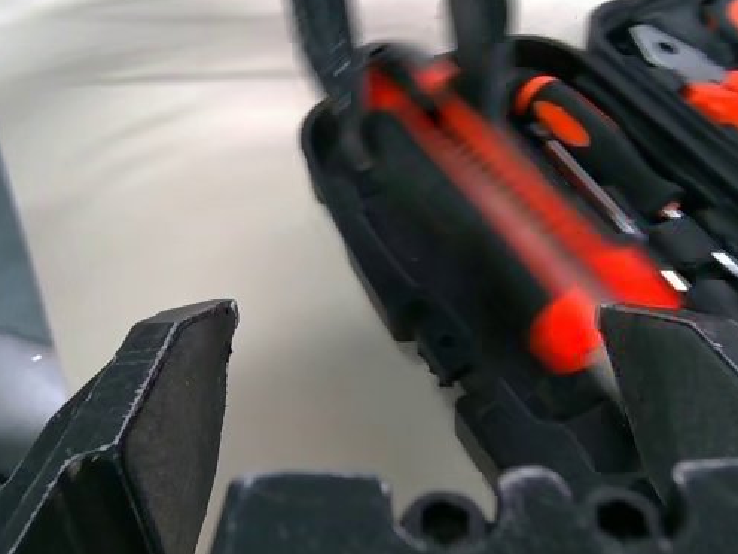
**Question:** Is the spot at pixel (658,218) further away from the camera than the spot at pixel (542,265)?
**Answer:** yes

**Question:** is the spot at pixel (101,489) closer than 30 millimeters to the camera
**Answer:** no

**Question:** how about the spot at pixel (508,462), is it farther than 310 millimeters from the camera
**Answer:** no

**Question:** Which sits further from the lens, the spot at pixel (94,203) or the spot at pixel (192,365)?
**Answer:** My answer is the spot at pixel (94,203).

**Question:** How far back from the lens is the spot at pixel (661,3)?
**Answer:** Depth: 297 millimeters.

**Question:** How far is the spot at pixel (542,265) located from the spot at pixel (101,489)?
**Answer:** That's roughly 120 millimeters.

